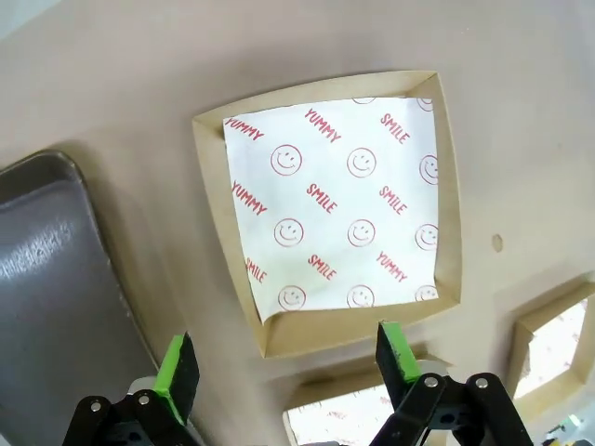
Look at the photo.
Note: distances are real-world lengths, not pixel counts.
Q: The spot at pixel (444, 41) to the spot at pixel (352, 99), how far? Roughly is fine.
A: 0.08 meters.
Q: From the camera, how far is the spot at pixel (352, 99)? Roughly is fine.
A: 0.19 meters.
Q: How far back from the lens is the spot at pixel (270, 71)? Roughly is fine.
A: 0.18 meters.
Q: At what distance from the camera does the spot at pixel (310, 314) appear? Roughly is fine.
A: 0.22 meters.
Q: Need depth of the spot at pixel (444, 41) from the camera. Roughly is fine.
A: 0.18 meters.
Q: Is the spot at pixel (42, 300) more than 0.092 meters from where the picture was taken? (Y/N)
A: Y.
